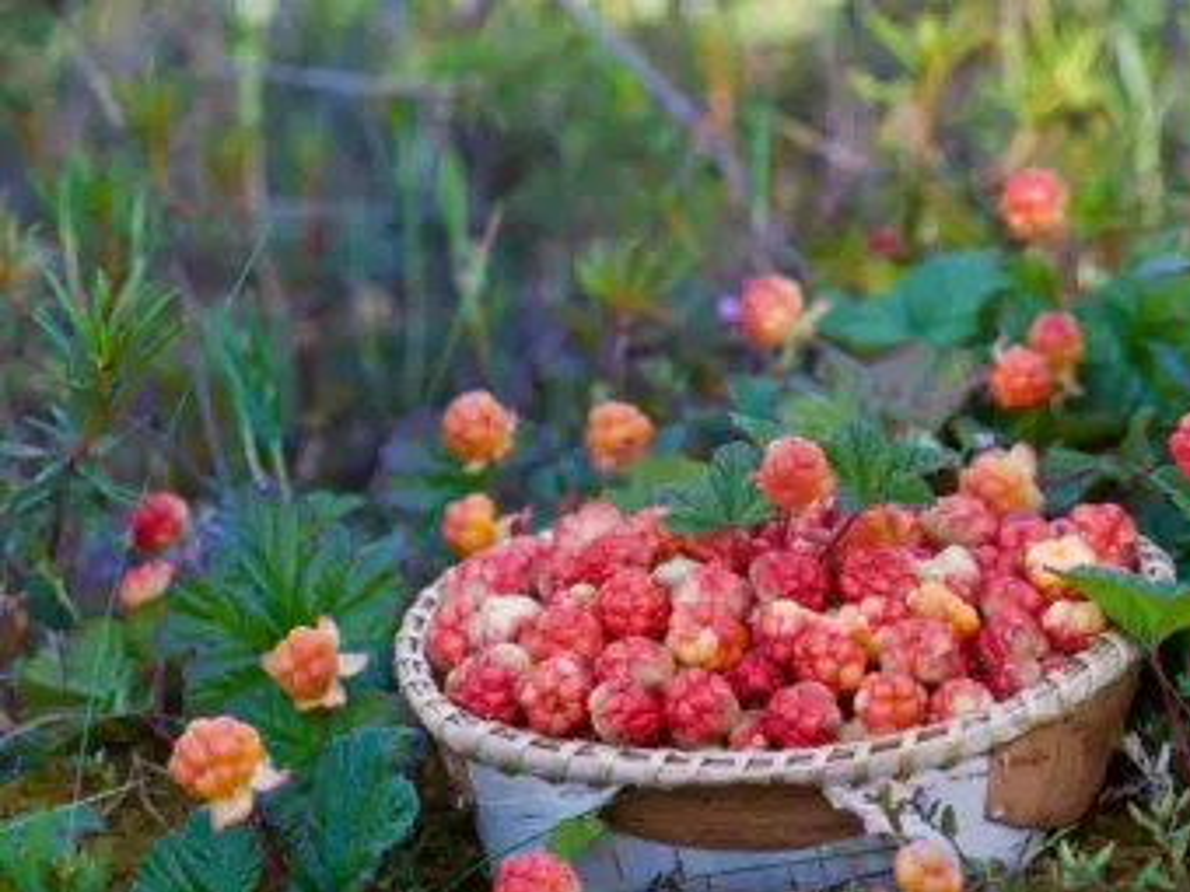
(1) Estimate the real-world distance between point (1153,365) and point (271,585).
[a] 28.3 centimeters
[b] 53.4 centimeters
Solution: a
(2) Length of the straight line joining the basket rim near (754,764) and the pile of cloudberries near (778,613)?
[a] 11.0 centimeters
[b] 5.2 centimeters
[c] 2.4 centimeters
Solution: b
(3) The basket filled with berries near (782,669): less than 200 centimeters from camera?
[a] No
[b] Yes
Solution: b
